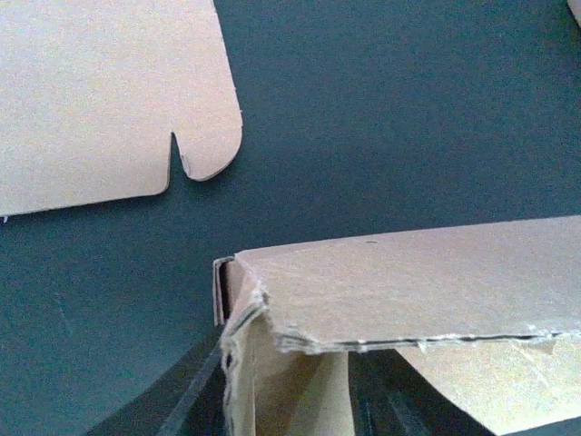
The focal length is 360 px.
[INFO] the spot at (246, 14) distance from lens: 357 mm
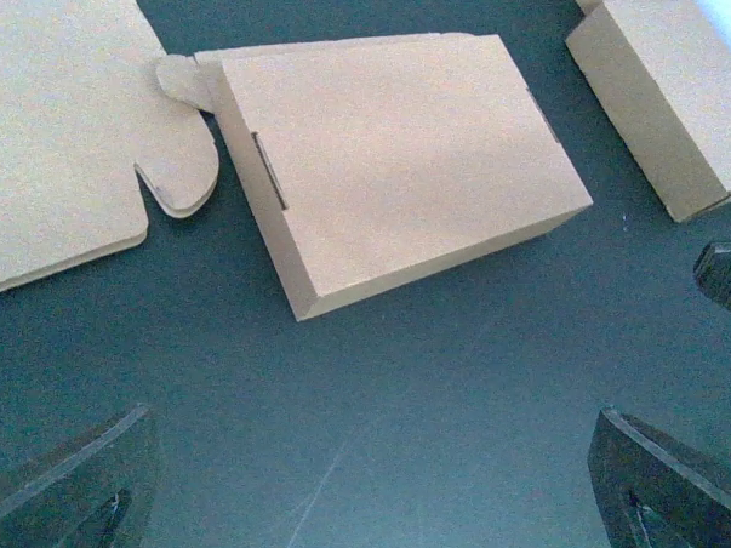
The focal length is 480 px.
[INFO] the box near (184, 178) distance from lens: 345 mm
